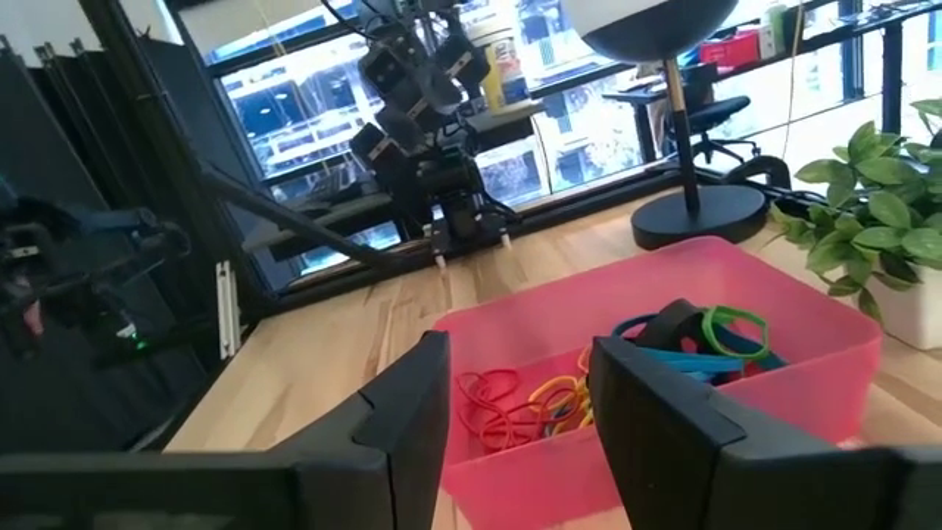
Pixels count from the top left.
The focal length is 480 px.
Identify whether the green potted plant is left or right of the gripper in the image. -> right
displacement to the pink bin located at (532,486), fingertip origin, gripper axes
In centimeters, please. -> right 1.8; down 14.7; forward 10.6
